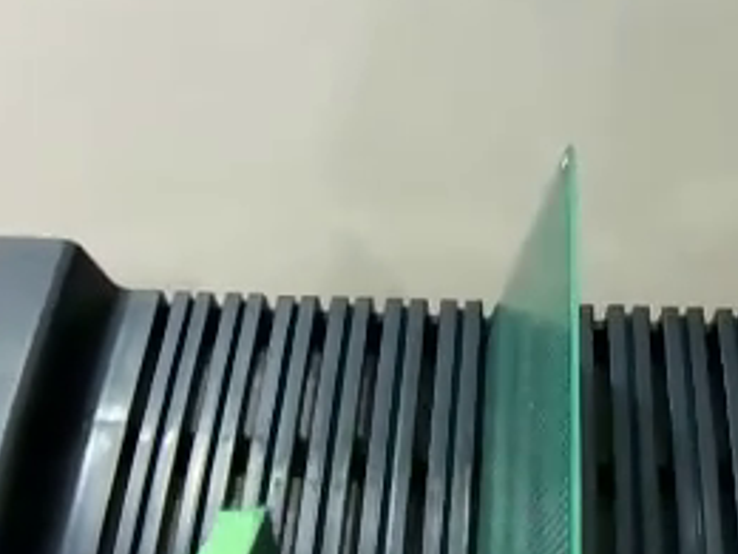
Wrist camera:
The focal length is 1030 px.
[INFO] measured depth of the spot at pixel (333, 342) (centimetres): 28.7
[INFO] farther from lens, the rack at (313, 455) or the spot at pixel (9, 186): spot at pixel (9, 186)
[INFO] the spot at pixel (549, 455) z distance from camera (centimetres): 20.2
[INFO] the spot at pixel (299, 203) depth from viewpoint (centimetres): 34.7
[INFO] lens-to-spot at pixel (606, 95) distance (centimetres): 36.4
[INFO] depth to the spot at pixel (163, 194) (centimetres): 35.7
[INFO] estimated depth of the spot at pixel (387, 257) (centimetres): 33.0
